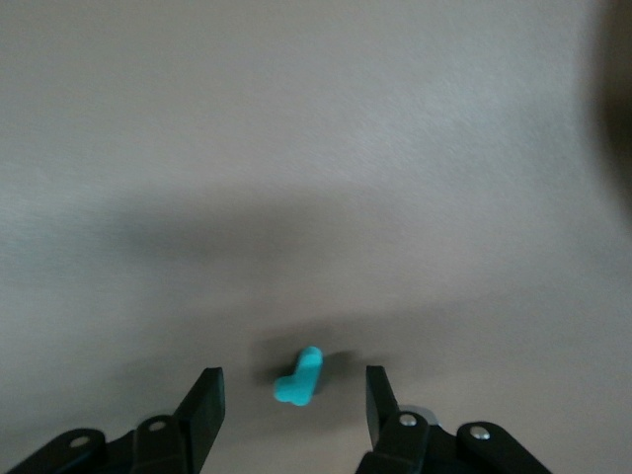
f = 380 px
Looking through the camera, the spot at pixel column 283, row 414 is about 18 centimetres away.
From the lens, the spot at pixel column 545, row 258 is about 17 centimetres away.
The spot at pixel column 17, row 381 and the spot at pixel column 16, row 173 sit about 9 centimetres from each other.
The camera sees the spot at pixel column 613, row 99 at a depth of 17 centimetres.
